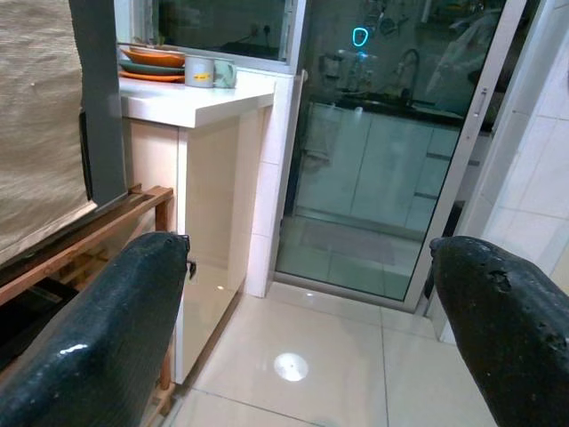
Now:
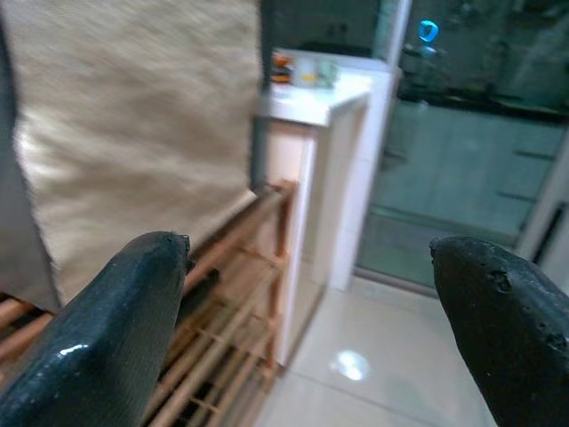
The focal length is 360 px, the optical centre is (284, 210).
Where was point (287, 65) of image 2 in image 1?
[184, 63]
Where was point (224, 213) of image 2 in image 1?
[43, 228]
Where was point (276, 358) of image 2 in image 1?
[172, 377]
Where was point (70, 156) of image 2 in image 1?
out of view
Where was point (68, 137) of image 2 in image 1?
out of view
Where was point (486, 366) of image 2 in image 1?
on the gripper
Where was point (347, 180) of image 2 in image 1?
[260, 185]
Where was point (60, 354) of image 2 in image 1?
on the gripper
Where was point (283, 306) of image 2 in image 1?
hidden
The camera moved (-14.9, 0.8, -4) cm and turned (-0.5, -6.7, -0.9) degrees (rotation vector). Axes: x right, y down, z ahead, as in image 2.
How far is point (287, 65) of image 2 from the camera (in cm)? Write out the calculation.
Match in image 1: (184, 63)
Lens distortion: small
Corrected for the turn = (184, 63) rotated by (0.5, 6.7, 0.9) degrees = (230, 62)
Disparity in x = 230 - 287 = -57 px
Pixels from centre = 230 - 284 = -54 px
Depth = (focal length * move right - pixels from centre * move ahead) / disparity = (360 * (-14.9) - (-54) * (-4)) / (-57) = (-5364 - 216) / (-57) = -5580 / (-57) = 97.9 cm
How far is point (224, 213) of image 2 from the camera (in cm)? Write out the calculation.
Match in image 1: (43, 228)
Lens distortion: small
Corrected for the turn = (43, 228) rotated by (0.5, 6.7, 0.9) degrees = (100, 221)
Disparity in x = 100 - 224 = -124 px
Pixels from centre = 100 - 284 = -184 px
Depth = (focal length * move right - pixels from centre * move ahead) / disparity = (360 * (-14.9) - (-184) * (-4)) / (-124) = (-5364 - 736) / (-124) = -6100 / (-124) = 49.2 cm
